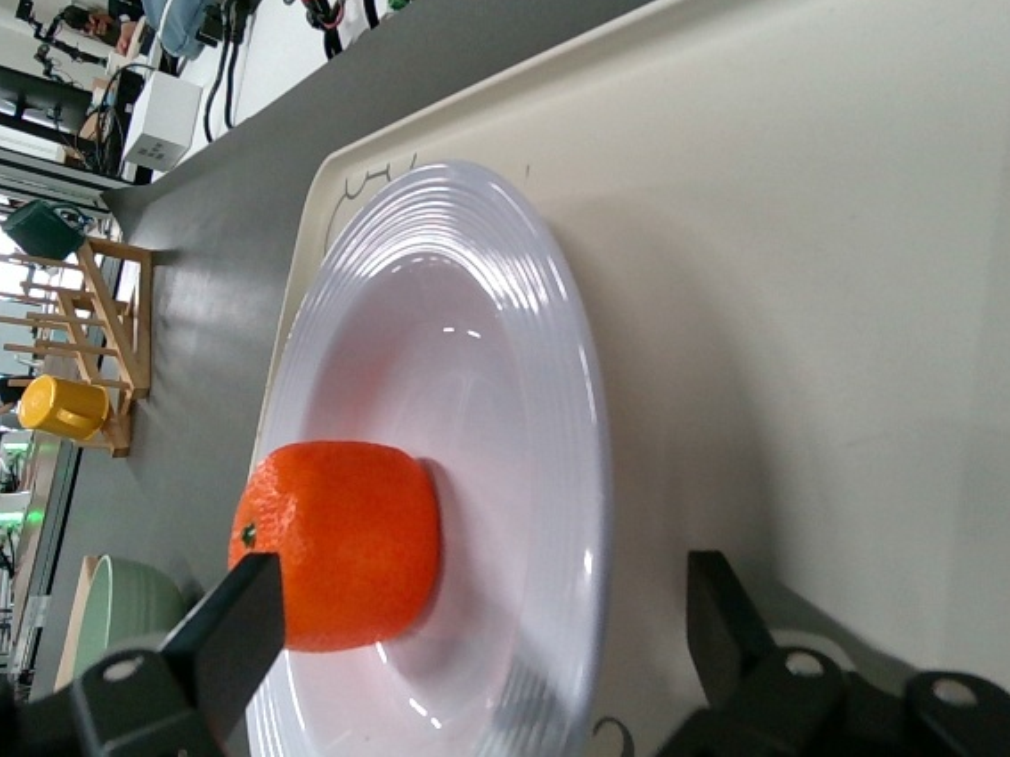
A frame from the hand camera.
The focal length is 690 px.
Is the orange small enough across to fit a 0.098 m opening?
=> Yep.
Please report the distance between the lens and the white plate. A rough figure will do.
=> 0.25 m.
